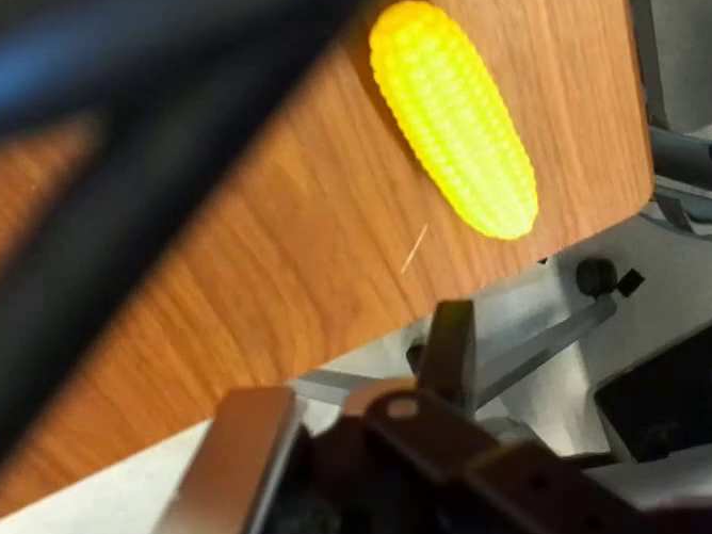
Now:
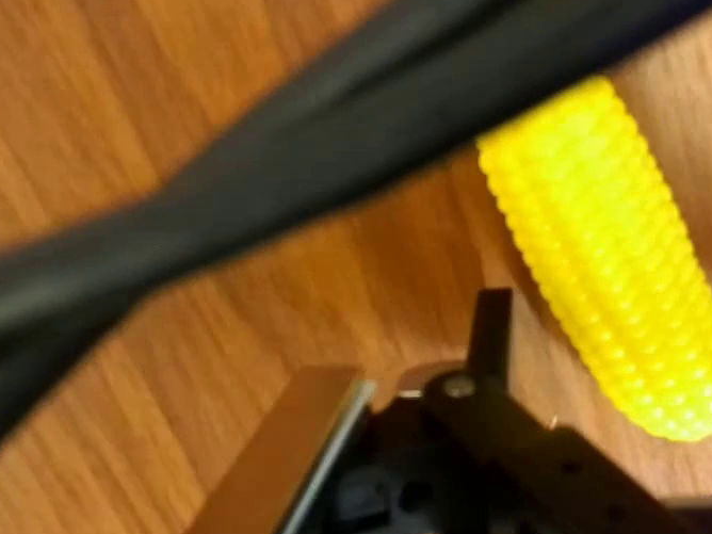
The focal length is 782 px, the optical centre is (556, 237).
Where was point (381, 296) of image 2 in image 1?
[307, 158]
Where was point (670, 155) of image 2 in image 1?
[498, 56]
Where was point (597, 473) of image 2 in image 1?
on the gripper
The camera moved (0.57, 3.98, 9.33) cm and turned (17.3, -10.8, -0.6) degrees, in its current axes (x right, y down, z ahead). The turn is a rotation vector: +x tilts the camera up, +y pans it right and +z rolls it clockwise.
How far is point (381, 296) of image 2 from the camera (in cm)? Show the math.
Same point in image 1: (307, 158)
Lens distortion: small
Without the rotation = (307, 158) rotated by (-17.3, 10.8, 0.6) degrees = (460, 394)
Disparity in y = 394 - 296 = 98 px
Pixels from centre = 394 - 237 = 157 px
Depth = (focal length · move down - pixels from centre · move ahead) / disparity = (782 · 3.98 - 157 · 9.33) / 98 = (3112.36 - 1464.81) / 98 = 1647.55 / 98 = 16.8 cm
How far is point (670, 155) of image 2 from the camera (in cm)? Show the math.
Same point in image 1: (498, 56)
Lens distortion: small
Without the rotation = (498, 56) rotated by (-17.3, 10.8, 0.6) degrees = (647, 296)
Disparity in y = 296 - 155 = 141 px
Pixels from centre = 296 - 237 = 59 px
Depth = (focal length · move down - pixels from centre · move ahead) / disparity = (782 · 3.98 - 59 · 9.33) / 141 = (3112.36 - 550.47) / 141 = 2561.89 / 141 = 18.2 cm
